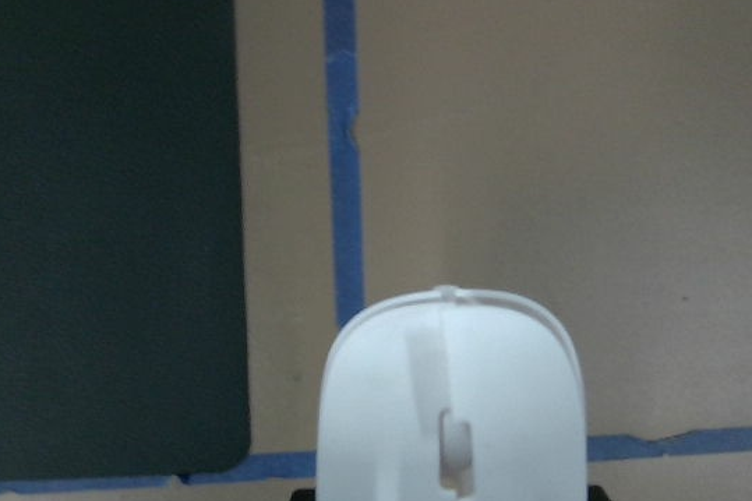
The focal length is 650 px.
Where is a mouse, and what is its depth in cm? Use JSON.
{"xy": [452, 491], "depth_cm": 13.3}
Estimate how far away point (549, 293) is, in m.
0.230
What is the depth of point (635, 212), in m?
0.228
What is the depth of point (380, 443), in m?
0.133
